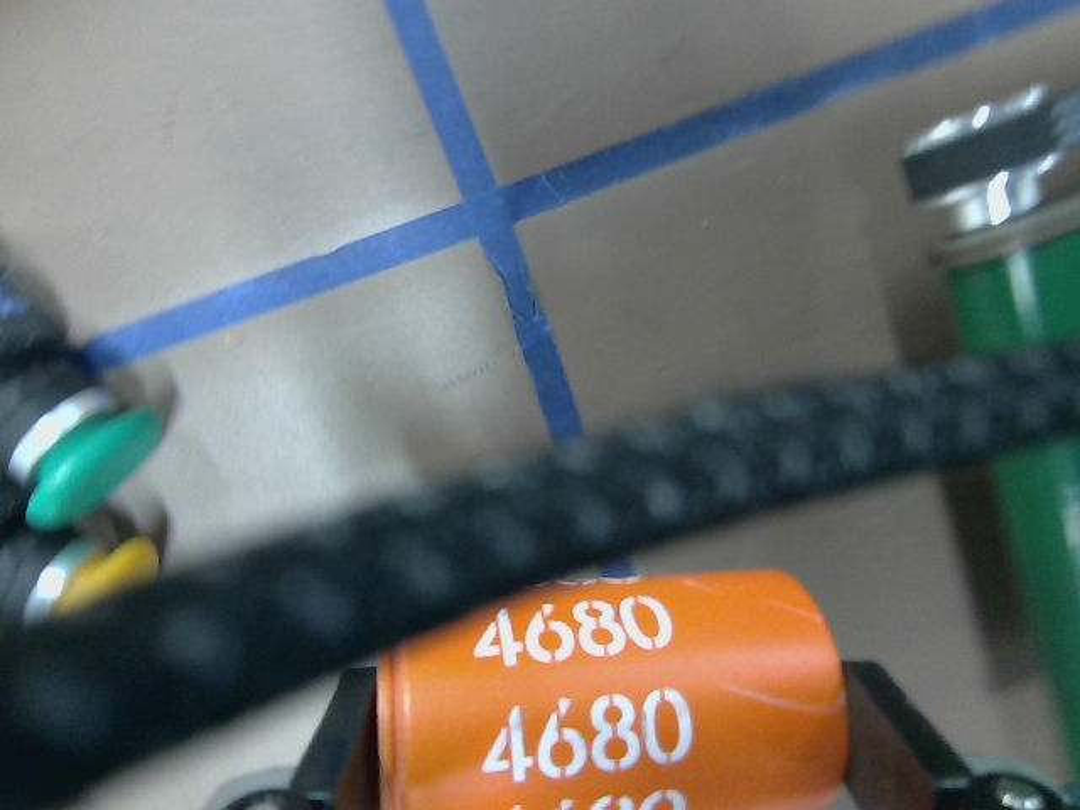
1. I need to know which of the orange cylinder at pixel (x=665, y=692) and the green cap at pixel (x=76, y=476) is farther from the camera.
the green cap
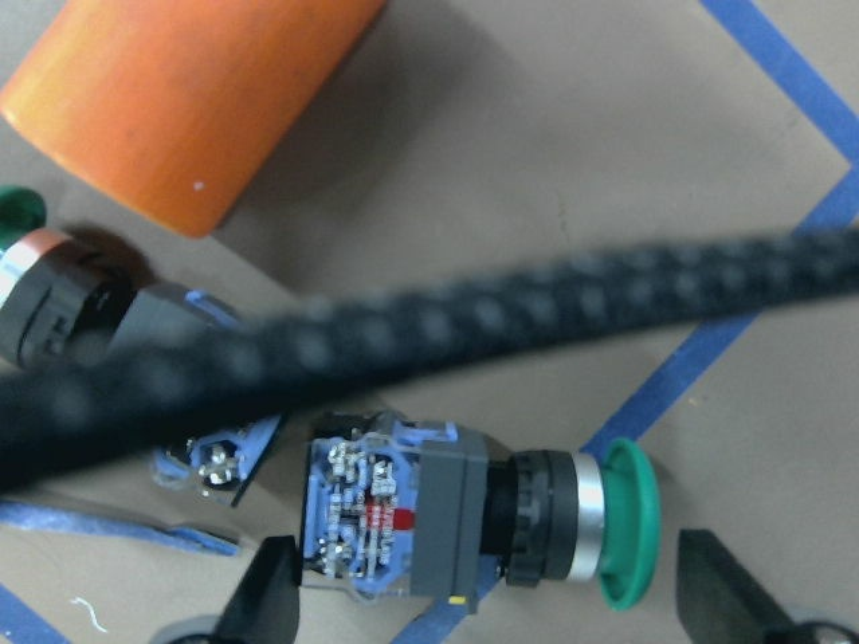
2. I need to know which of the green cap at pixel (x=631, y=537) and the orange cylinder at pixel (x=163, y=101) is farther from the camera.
the green cap
